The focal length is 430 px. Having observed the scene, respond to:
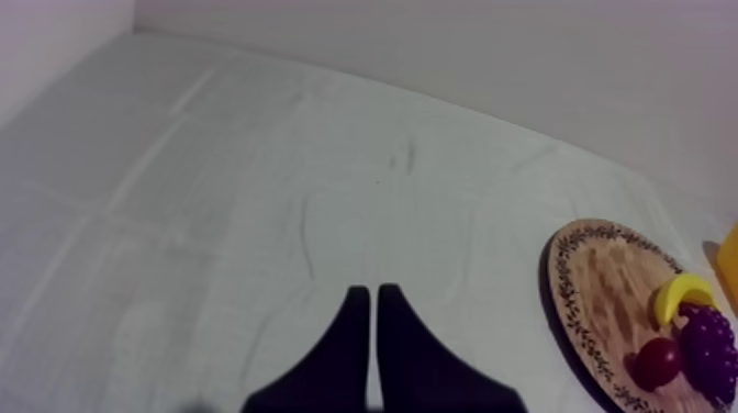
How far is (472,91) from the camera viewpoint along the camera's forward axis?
66.5cm

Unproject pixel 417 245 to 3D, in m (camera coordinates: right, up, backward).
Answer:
(0.047, -0.034, -0.410)

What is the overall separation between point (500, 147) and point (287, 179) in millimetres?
331

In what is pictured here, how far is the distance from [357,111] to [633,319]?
44.1cm

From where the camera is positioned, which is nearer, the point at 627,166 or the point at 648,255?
the point at 648,255

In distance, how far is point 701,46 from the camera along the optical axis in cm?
53.4

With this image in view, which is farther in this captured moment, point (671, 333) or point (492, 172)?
point (492, 172)

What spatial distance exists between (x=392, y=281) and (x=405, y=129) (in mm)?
266

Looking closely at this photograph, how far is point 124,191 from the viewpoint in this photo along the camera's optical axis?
0.362 meters

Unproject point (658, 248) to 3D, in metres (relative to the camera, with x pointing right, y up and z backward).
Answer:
(0.428, -0.057, -0.520)

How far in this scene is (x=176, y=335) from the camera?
0.281 metres

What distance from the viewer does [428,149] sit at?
0.546 metres

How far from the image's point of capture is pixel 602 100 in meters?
0.643

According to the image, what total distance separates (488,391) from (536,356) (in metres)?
0.319

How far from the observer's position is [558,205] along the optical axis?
0.531 m

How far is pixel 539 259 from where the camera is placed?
43.7 cm

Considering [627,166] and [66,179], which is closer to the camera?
[66,179]

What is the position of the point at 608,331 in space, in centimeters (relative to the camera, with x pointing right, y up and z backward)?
(24.8, -12.5, -37.6)

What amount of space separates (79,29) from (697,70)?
1019 mm

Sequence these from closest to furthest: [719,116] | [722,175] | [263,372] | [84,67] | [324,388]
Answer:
[324,388], [263,372], [84,67], [719,116], [722,175]

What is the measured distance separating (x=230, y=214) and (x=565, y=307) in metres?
0.334

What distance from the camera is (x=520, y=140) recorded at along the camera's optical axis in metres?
0.643

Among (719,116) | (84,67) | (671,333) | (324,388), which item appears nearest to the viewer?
(324,388)
